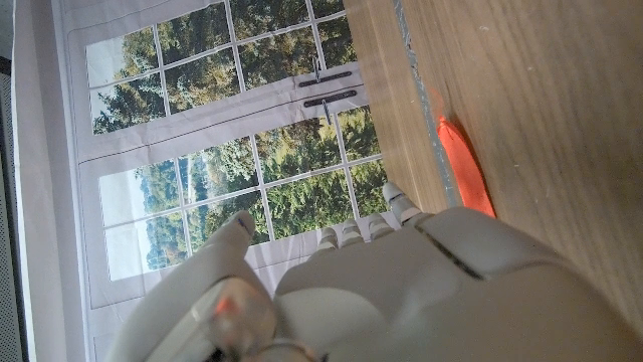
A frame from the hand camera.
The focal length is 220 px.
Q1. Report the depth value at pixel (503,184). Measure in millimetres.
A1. 157 mm

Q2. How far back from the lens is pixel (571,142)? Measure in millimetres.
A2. 107 mm

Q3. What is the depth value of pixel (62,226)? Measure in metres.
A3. 0.548 m

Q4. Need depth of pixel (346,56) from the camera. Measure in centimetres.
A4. 53.0 cm

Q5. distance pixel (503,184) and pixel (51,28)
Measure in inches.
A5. 40.6 in

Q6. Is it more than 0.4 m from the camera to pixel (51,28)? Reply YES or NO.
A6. YES

